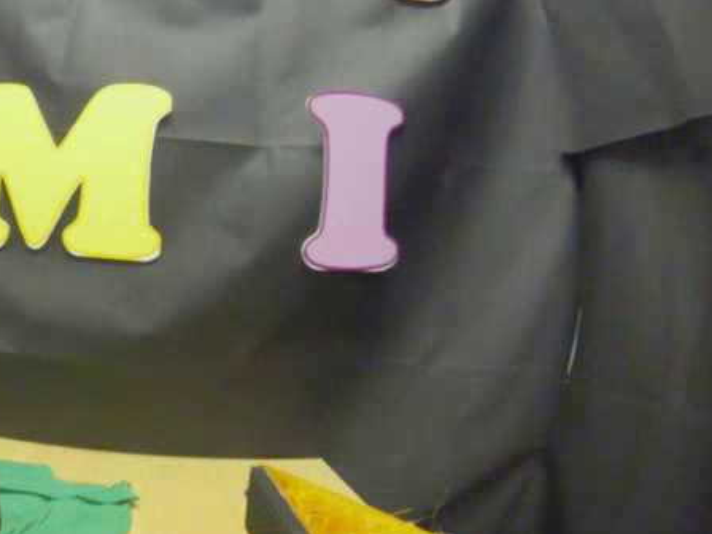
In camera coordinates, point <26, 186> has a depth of 63.1 cm.
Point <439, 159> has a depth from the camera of 83.1 cm.
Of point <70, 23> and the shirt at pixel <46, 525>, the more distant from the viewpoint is point <70, 23>.
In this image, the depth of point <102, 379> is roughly 66.3 cm.
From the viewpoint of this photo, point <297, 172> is 75.2 cm away.
